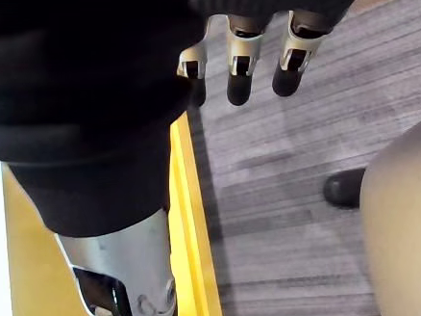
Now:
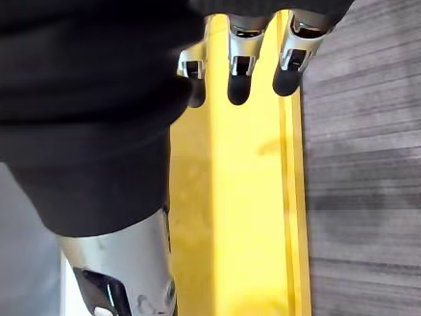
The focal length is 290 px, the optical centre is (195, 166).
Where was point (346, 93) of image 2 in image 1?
[238, 127]
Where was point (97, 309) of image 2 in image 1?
on the gripper
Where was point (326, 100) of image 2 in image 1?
[223, 135]
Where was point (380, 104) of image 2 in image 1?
[266, 135]
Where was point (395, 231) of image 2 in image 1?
[295, 247]
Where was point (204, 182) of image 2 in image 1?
hidden
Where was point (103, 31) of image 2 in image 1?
on the gripper
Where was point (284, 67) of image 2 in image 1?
on the gripper
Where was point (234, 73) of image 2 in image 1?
on the gripper
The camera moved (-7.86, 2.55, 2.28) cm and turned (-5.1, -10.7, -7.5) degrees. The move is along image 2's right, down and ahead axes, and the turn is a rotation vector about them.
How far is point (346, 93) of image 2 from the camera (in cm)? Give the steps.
In image 1: (238, 127)
Lens distortion: small
Without the rotation = (238, 127) rotated by (5.1, 10.7, 7.5) degrees = (304, 108)
Shift in x = 304 - 346 = -42 px
Pixels from centre = 304 - 195 = 109 px
Depth = (focal length · move right - pixels from centre · move ahead) / shift = (290 · (-7.86) - 109 · 2.28) / (-42) = (-2279.4 - 248.52) / (-42) = -2527.92 / (-42) = 60.2 cm
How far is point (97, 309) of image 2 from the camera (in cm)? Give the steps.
In image 1: it moves with the camera, so can't triangulate
Depth by eye ≈ 6.2 cm
